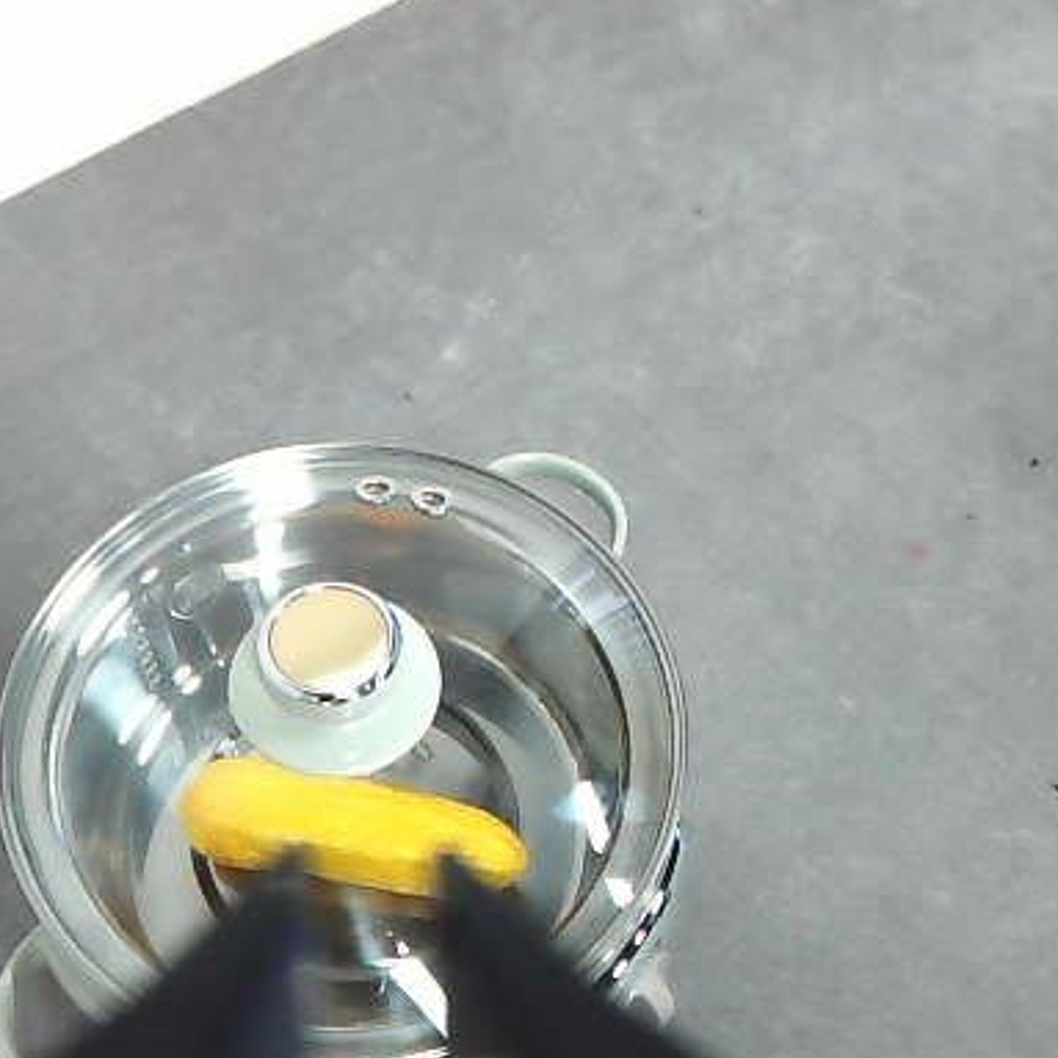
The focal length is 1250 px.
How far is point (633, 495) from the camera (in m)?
0.655
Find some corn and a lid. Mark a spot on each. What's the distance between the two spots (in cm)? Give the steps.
Corn: at (377, 835), depth: about 38.9 cm
Lid: at (509, 725), depth: about 53.8 cm
Difference in the image plane: about 6.2 cm
Depth difference = 53.8 - 38.9 = 14.9 cm
Straight-line distance = sqrt(difference in the image plane^2 + depth difference^2) = sqrt(6.2^2 + 14.9^2) = 16.1 cm
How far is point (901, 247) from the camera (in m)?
0.739
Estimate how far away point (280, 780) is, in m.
0.401
